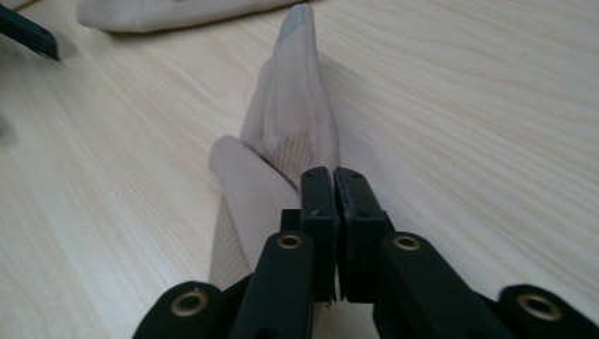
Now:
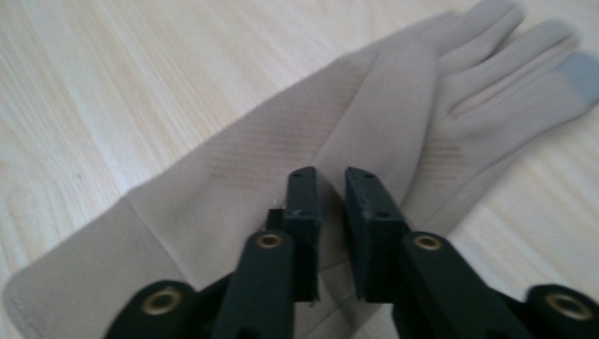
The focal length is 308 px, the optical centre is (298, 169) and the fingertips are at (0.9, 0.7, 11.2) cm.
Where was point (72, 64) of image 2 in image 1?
[52, 198]
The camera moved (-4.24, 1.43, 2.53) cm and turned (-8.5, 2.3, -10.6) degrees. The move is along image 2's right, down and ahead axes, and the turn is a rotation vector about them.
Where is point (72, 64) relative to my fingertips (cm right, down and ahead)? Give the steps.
In image 1: (52, 198)
Lens distortion: small
With the camera's turn undone = (52, 198) rotated by (8.5, -2.3, 10.6) degrees = (32, 104)
Shift in x = 32 - 72 = -40 px
Pixels from centre = 32 - 298 = -266 px
Depth = (focal length * move right - pixels from centre * move ahead) / shift = (308 * (-4.24) - (-266) * 2.53) / (-40) = (-1305.92 - (-672.98)) / (-40) = -632.94 / (-40) = 15.8 cm
Right of the camera ≈ -11.7 cm
Down from the camera ≈ -5.5 cm
Offset = (right, down, depth) - fingertips = (-11.7, -5.5, 15.8) - (0.9, 0.7, 11.2) = (-12.6, -6.2, 4.6) cm
Between the fingers? no
